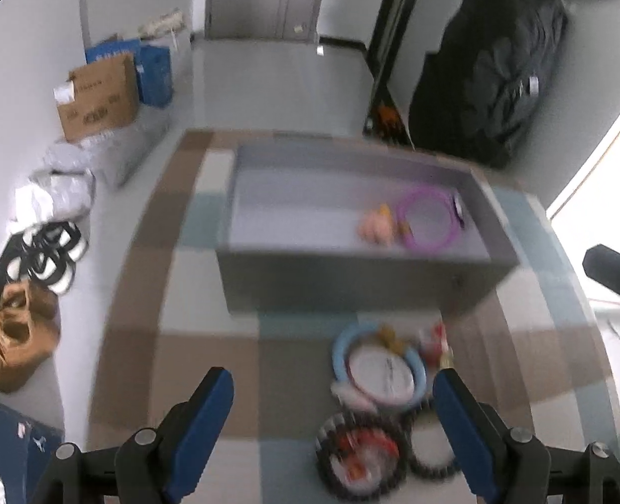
Depth reading at the grey open box at x=357, y=273? No need to be exact. 161 mm
Can you see the small red-and-yellow trinket? yes
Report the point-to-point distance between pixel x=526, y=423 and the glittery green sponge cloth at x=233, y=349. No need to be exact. no glittery green sponge cloth in view
